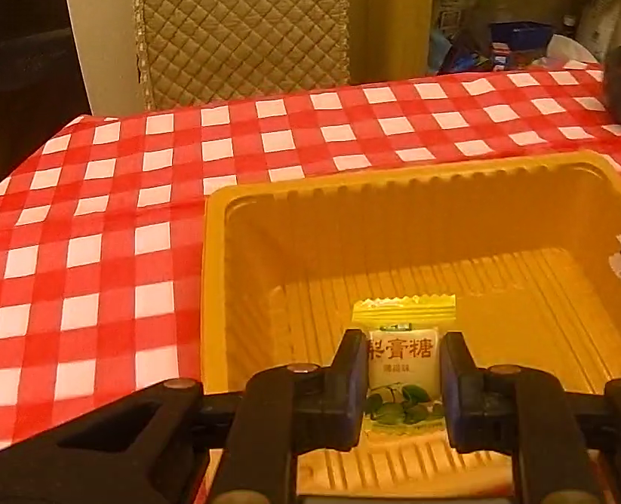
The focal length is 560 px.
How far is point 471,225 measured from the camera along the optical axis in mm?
367

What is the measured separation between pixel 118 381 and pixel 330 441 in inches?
10.12

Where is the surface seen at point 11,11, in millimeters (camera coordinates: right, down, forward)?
(-1678, -1229, 2542)

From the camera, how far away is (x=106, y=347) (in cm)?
34.0

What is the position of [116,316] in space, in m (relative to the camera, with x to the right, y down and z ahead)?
(-0.130, 0.044, 0.359)

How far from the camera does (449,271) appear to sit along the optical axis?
1.225 ft

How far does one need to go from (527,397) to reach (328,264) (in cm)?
28.3

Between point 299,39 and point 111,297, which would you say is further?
point 299,39

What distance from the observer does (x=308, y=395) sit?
103 millimetres

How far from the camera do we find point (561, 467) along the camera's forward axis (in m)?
0.066

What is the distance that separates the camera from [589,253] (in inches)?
14.00

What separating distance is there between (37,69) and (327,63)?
76.53 inches

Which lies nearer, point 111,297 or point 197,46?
point 111,297

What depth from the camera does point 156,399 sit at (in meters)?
0.096

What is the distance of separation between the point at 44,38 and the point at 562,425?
3183 mm

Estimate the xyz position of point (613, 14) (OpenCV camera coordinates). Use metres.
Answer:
(0.690, -0.550, 1.083)

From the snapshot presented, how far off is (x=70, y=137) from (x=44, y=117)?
73.09 inches

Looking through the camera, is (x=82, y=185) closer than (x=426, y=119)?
Yes

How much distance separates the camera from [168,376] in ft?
1.062

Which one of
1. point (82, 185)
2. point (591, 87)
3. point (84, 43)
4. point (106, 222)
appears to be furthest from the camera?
point (84, 43)

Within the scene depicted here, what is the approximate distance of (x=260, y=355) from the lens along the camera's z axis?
1.012 ft

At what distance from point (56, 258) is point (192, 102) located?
2.560ft

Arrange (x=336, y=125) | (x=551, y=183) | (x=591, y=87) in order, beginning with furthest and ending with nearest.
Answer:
(x=591, y=87) > (x=336, y=125) > (x=551, y=183)
